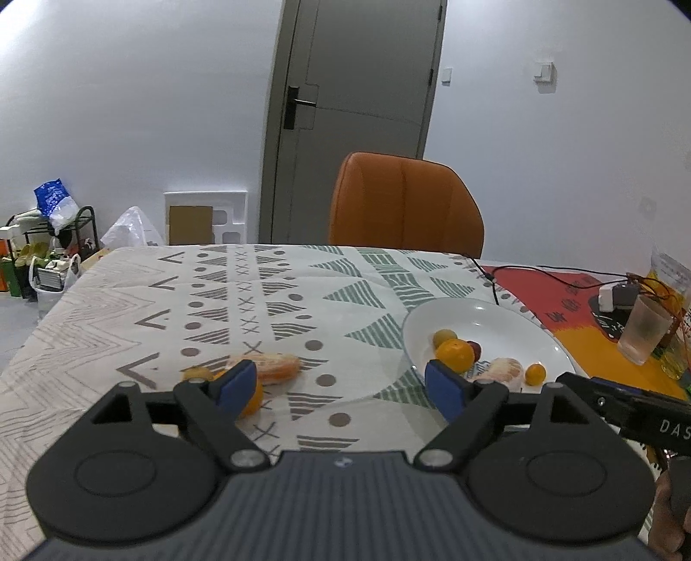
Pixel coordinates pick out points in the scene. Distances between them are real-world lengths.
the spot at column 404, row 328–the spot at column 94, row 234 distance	72 in
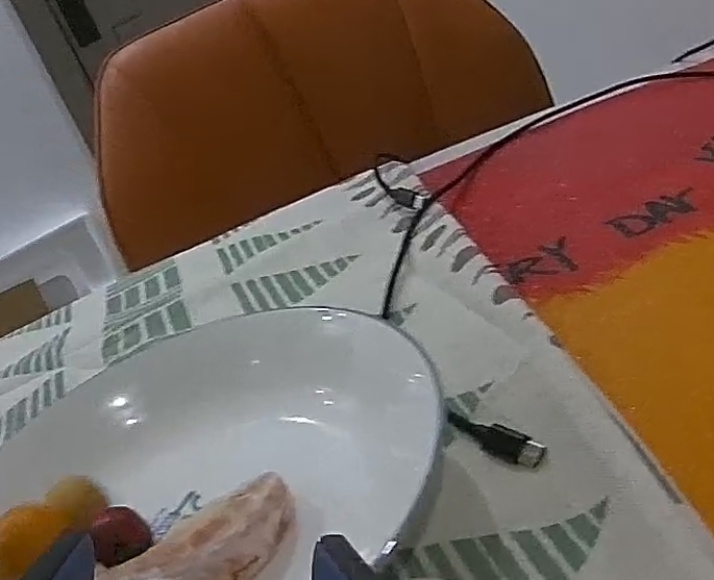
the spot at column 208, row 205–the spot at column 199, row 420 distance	18 in
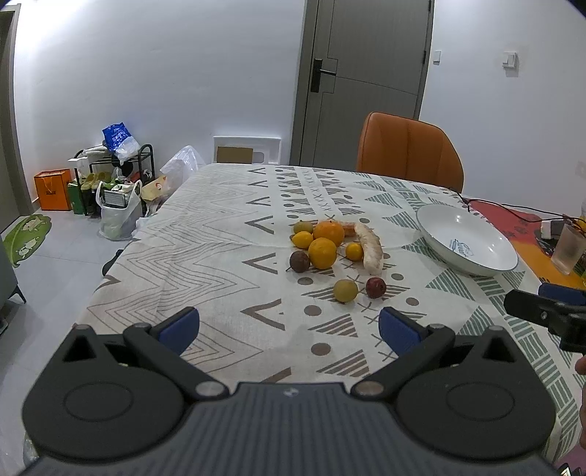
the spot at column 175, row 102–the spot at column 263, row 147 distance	27 in
